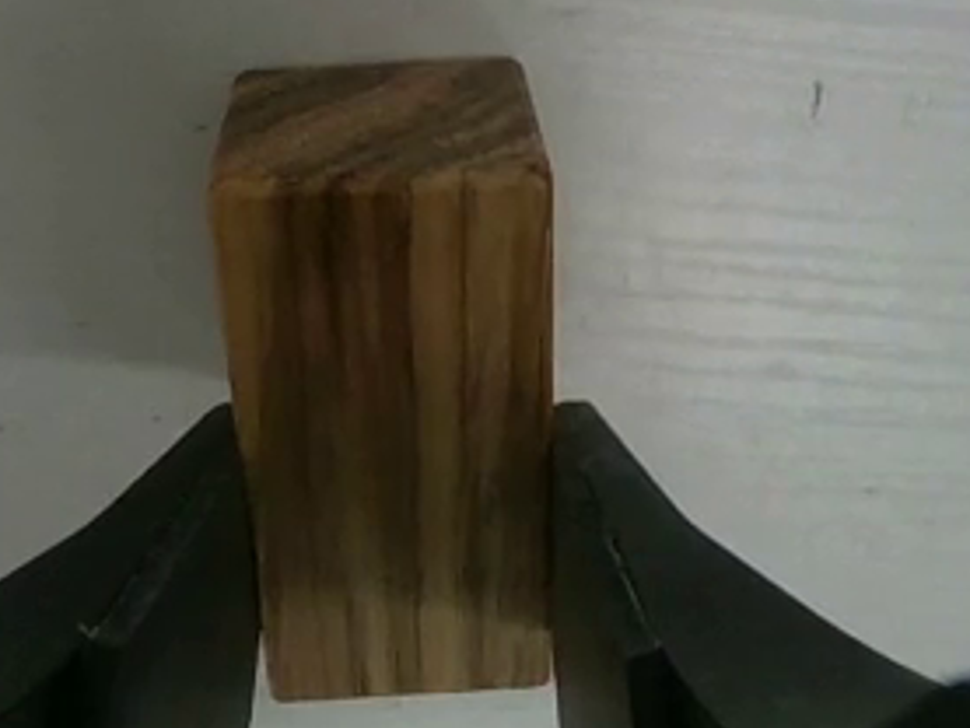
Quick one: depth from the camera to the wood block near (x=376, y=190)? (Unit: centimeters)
It's 12.0 cm away.
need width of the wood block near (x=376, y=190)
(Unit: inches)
Maybe 1.2 in.
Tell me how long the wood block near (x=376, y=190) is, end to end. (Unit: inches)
It measures roughly 2.6 in.
